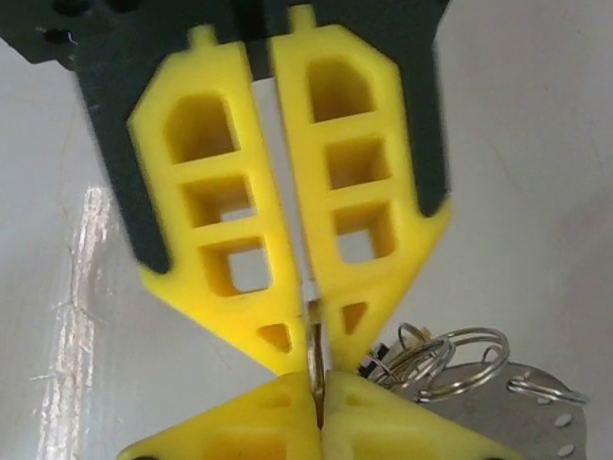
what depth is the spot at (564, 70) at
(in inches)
approximately 10.0 inches
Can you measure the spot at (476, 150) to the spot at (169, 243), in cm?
approximately 18.7 centimeters
